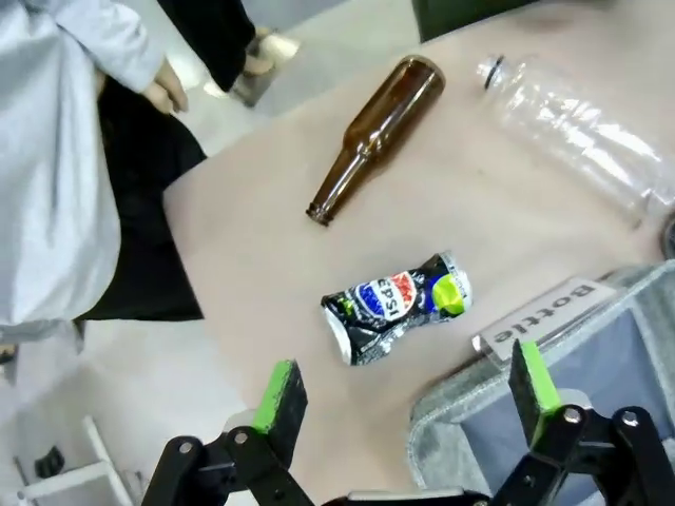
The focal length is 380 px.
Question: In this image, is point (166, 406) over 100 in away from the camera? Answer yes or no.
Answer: no

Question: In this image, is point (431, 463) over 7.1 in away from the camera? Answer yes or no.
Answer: yes

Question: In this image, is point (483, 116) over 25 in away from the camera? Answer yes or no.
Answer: no

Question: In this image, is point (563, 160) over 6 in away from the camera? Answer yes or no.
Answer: yes

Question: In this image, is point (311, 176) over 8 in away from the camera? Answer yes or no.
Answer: yes

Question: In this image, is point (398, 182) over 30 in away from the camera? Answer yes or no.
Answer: no

